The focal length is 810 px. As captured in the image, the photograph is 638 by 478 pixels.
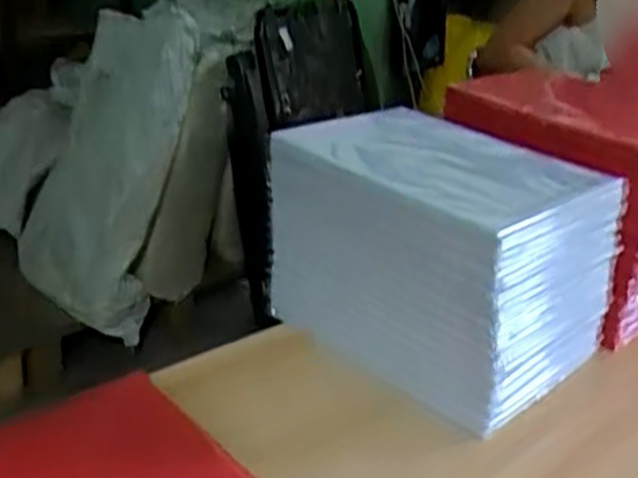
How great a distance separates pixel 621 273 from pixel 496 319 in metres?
0.228

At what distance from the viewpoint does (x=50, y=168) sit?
7.720 ft

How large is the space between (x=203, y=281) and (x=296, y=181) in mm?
1556

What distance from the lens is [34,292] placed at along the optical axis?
2202 mm

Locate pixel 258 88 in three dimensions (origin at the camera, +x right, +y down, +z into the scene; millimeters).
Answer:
(-162, -408, 2192)

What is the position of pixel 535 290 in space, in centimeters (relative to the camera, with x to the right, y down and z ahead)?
(20.3, 4.9, 74.6)

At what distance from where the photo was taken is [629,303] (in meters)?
0.894

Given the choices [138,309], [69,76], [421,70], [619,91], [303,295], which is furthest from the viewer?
[421,70]

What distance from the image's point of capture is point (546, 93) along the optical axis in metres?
1.169

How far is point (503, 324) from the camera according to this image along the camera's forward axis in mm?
711

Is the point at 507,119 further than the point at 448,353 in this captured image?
Yes

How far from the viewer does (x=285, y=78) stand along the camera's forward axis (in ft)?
7.365

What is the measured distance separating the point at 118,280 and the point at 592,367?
53.99 inches

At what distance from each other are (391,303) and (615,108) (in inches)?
41.66

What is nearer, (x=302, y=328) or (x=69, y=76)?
(x=302, y=328)

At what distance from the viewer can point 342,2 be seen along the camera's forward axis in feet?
7.580

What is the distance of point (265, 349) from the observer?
867 millimetres

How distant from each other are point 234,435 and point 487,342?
9.54 inches

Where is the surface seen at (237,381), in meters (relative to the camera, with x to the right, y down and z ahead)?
(-0.083, 0.146, 0.829)

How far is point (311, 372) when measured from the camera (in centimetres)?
83.6

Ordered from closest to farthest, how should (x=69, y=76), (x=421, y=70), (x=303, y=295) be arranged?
1. (x=303, y=295)
2. (x=69, y=76)
3. (x=421, y=70)

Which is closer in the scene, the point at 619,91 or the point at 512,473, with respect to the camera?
the point at 512,473

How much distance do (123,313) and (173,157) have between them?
16.82 inches
